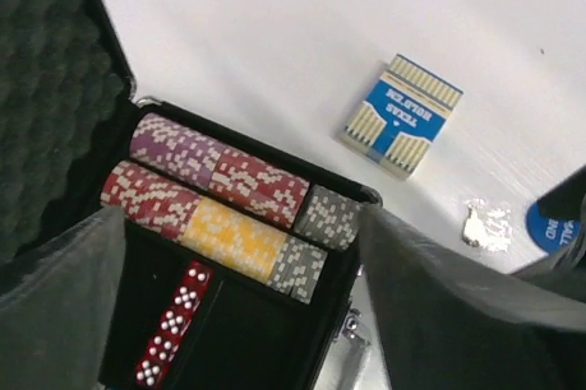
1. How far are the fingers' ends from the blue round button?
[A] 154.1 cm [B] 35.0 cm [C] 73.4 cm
[B] 35.0 cm
